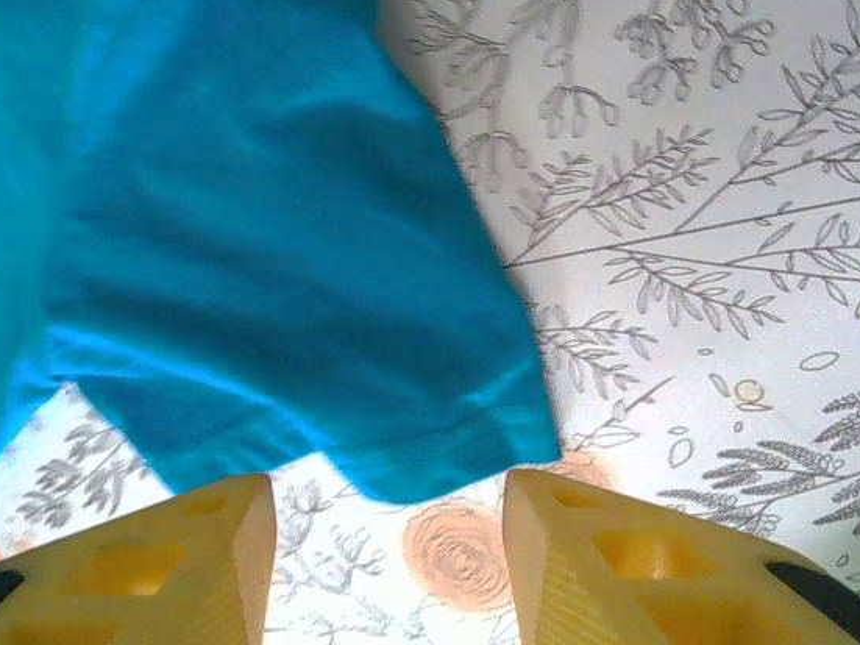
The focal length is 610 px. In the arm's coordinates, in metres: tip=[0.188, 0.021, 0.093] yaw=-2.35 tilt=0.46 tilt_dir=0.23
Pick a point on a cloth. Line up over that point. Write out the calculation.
Cloth: pixel (99, 63)
Going straight down, the gripper lands at: (496, 352)
Error right in the image ≈ -0.123 m
Error up in the image ≈ 0.080 m
Image right, in the arm's axes = (cos(yaw), sin(yaw)) = (cos(-2.35), sin(-2.35)) = (-0.703, -0.711)
Image up, in the arm's axes = (-sin(yaw), cos(yaw)) = (0.711, -0.703)
Move = error right × image right + error up × image up = -0.123 × (-0.703, -0.711) + 0.080 × (0.711, -0.703) = (0.143, 0.031) m
New position = tip + move = (0.188, 0.021) + (0.143, 0.031) = (0.331, 0.052) m
Length of the move = √(0.143² + 0.031²) = 0.146 m
Lined up before the move (within 0.02 m)? 0.146 ≥ 0.02, so no
